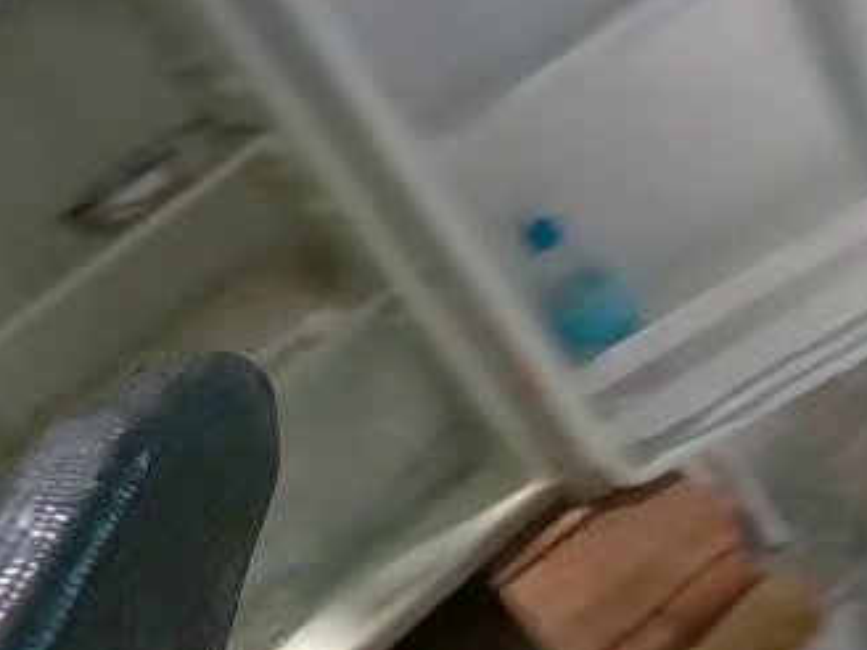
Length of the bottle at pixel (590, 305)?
11.7 cm
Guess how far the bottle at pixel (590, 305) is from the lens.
87.1 cm
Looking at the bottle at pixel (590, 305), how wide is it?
5.3 cm
